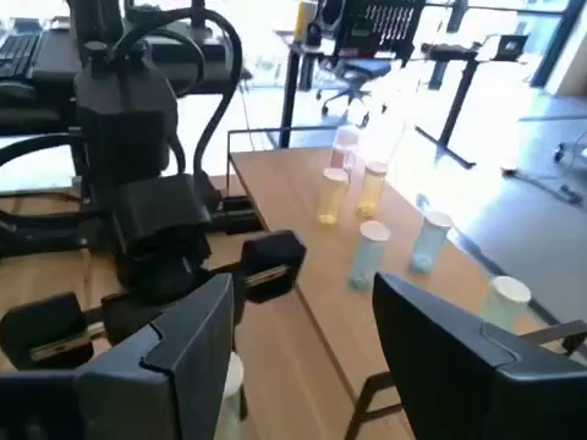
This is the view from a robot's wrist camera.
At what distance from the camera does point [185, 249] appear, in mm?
248 millimeters
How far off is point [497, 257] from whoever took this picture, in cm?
210.4 centimeters
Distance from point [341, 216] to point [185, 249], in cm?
25.1 centimeters
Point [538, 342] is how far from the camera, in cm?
30.5 centimeters
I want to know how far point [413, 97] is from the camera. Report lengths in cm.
392.2 centimeters
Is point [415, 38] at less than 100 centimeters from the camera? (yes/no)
no
